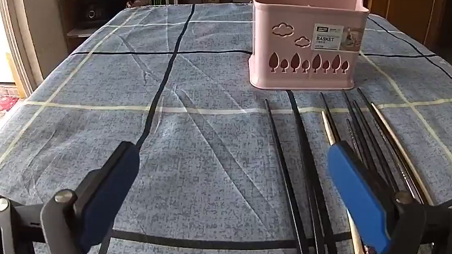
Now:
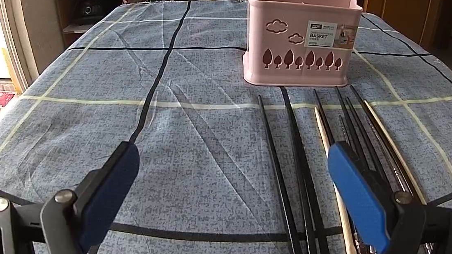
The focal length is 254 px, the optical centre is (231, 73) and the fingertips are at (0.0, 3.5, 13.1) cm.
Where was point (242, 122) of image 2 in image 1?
[249, 128]
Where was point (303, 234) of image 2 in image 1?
[312, 241]
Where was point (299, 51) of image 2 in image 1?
[305, 54]
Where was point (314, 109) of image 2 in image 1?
[321, 113]
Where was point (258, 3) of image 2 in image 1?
[264, 6]
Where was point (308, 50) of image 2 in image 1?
[315, 53]
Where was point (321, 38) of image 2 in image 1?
[327, 41]
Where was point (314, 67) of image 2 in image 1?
[321, 70]
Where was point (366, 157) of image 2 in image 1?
[374, 161]
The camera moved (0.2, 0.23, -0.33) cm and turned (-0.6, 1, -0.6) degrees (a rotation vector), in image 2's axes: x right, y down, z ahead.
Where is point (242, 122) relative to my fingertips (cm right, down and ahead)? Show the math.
Same point in image 1: (249, 128)
Lens distortion: small
Corrected for the turn = (249, 128) rotated by (0.6, -1, 0.6) degrees = (244, 125)
Disparity in y = 125 - 122 = 3 px, too small to triangulate
Estimated depth: about 25.9 cm
Right of the camera = (x - centre x) * depth / focal length = (242 - 231) * 25.9 / 254 = 1.1 cm
Down from the camera = (y - centre y) * depth / focal length = (122 - 73) * 25.9 / 254 = 5.0 cm
Offset = (right, down, depth) - fingertips = (1.1, 5.0, 25.9) - (0.0, 3.5, 13.1) = (1.1, 1.5, 12.8) cm
Is that point where the fingertips would close? no
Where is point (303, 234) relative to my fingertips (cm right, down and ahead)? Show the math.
Same point in image 1: (312, 241)
Lens distortion: too large to triangulate
Estimated depth: about 15.0 cm
Right of the camera: about 5.1 cm
Down from the camera: about 11.6 cm
Offset = (right, down, depth) - fingertips = (5.1, 11.6, 15.0) - (0.0, 3.5, 13.1) = (5.1, 8.1, 1.9) cm
Is that point where the fingertips would close? no
